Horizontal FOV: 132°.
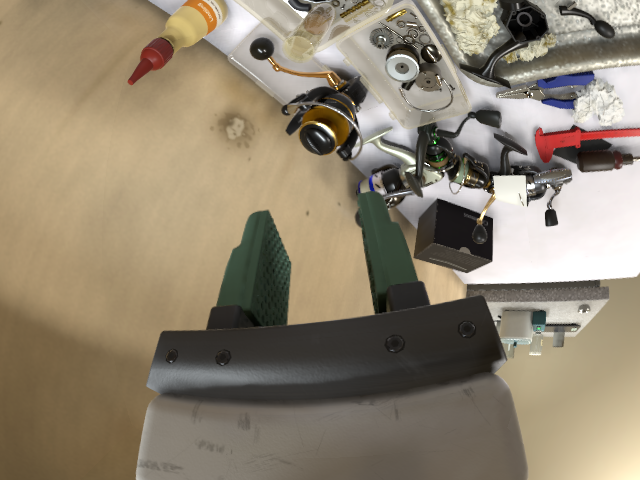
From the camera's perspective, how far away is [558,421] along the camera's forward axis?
94.1cm

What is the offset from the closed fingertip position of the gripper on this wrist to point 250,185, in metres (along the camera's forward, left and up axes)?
(0.159, 0.076, 0.055)

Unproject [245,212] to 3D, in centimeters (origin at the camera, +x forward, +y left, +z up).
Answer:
(28.4, 7.9, 2.9)

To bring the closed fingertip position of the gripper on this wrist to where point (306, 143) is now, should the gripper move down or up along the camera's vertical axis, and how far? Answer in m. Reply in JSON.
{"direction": "up", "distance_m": 0.078}

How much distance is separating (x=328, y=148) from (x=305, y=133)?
0.91 inches

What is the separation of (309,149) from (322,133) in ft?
0.07

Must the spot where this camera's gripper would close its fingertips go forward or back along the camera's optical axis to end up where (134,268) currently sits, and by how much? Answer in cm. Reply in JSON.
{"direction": "forward", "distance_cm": 6.9}

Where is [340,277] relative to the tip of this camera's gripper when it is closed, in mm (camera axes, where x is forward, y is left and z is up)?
(251, -28, -56)

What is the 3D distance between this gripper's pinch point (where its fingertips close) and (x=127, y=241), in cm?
17.7

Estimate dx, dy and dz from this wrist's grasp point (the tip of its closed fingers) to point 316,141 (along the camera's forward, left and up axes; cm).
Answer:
(8.6, 0.3, 7.7)

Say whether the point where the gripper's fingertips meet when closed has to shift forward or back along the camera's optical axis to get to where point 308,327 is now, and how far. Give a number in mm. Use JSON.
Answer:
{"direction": "back", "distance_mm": 64}

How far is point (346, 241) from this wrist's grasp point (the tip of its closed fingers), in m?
0.27

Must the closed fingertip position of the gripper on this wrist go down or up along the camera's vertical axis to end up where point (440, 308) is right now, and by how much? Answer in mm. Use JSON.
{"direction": "down", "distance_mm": 21}

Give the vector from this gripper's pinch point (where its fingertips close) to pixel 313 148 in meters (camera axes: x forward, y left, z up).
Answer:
(0.088, 0.006, 0.071)

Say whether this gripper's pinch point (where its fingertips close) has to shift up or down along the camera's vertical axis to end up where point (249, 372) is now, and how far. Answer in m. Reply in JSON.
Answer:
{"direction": "down", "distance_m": 0.036}

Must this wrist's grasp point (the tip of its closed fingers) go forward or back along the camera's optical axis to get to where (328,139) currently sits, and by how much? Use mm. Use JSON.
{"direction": "forward", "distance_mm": 83}

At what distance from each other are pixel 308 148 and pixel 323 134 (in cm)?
2.2

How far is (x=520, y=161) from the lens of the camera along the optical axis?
0.29 metres

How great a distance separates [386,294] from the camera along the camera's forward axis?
78 mm

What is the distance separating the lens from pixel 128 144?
19.8cm
